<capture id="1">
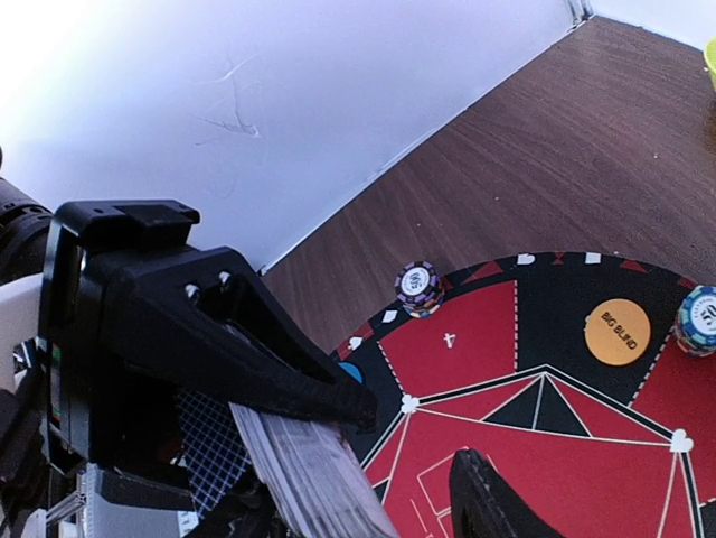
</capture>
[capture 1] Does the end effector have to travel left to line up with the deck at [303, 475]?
Yes.

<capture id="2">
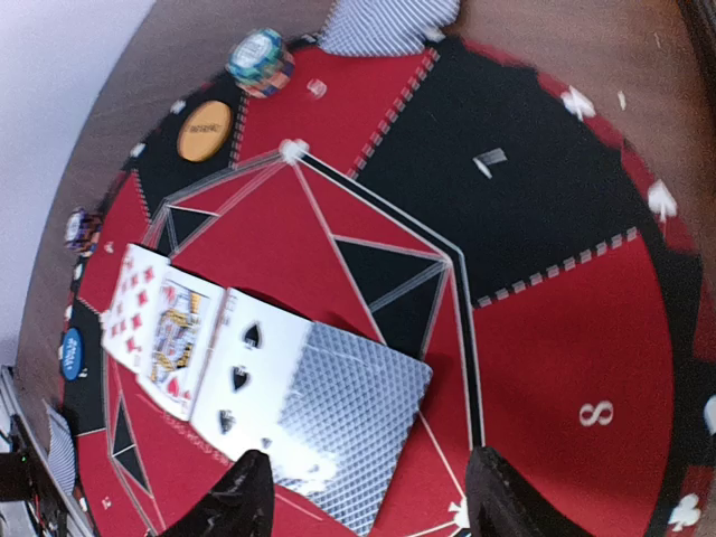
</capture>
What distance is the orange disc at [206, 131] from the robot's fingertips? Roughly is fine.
Around 0.24 m.

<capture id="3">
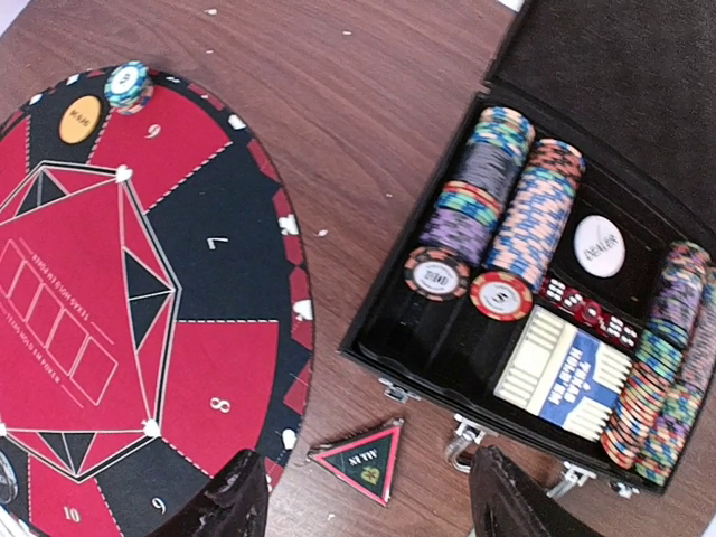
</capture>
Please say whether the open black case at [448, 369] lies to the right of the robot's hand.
Yes.

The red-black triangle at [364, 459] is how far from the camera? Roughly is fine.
Around 0.23 m.

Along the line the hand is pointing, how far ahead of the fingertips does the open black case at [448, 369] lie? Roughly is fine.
Around 0.13 m.

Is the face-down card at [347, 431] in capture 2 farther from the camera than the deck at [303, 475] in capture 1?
Yes.

